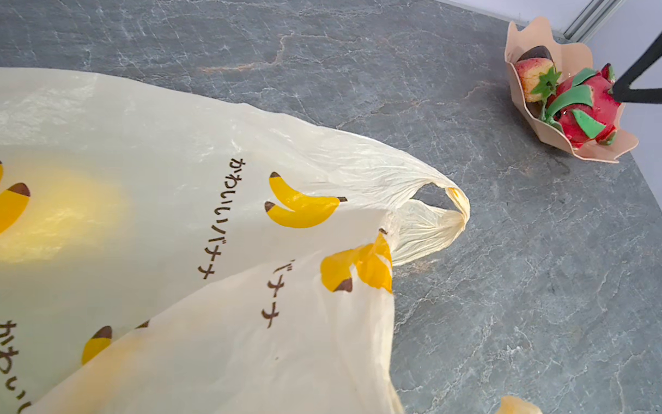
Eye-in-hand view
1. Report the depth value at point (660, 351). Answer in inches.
around 15.7 inches
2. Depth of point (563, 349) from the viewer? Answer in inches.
around 14.2 inches
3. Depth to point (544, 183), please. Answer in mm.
around 481 millimetres
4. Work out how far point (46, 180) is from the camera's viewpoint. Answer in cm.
around 25.1 centimetres
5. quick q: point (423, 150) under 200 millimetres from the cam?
no
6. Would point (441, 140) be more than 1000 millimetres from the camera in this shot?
no
